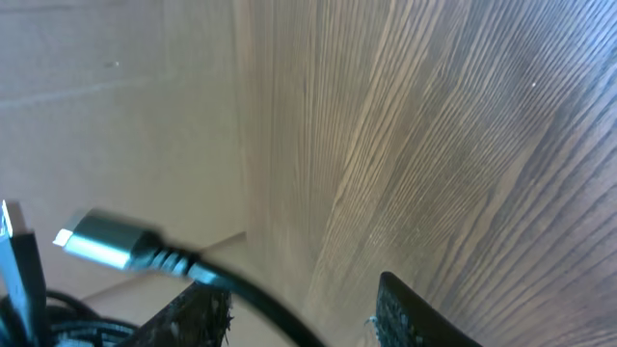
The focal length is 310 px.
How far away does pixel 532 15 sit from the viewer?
0.197 m

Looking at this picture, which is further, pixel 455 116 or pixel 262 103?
pixel 262 103

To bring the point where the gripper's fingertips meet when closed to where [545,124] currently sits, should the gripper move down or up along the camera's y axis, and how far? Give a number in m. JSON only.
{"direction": "up", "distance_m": 0.067}

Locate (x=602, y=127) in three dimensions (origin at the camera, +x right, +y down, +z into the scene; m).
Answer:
(0.179, -0.027, 0.188)

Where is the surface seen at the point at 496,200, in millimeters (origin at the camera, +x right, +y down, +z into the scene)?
(160, 24, 263)

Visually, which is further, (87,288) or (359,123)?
(87,288)

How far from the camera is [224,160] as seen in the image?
840mm

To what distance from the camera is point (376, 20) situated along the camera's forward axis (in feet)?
0.997

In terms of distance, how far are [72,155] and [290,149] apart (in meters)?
0.434

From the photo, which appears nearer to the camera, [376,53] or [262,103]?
[376,53]

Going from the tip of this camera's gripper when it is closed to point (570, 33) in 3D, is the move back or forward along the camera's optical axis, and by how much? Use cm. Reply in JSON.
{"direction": "forward", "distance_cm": 9.0}

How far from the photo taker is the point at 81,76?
1.730 feet

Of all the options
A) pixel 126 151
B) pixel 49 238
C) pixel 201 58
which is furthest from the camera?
pixel 49 238

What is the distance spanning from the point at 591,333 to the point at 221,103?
2.256 feet

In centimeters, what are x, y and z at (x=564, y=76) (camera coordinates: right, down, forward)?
(16.2, -6.0, 19.4)

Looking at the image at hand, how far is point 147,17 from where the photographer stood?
520 millimetres

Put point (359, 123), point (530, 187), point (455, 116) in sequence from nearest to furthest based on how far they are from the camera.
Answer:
1. point (530, 187)
2. point (455, 116)
3. point (359, 123)

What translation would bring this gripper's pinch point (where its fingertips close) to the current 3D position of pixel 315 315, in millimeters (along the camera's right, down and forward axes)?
(24, 325, 687)

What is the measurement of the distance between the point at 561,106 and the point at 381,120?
0.549 feet

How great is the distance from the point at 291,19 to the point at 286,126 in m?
0.182

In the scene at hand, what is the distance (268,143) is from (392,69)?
1.259 ft

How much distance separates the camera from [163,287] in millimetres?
1005

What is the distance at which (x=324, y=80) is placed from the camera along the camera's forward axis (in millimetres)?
411

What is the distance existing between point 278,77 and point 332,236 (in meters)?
0.286

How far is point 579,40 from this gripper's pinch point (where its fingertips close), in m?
0.215

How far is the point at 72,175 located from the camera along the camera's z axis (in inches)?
25.19

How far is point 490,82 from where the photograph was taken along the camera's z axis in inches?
9.20
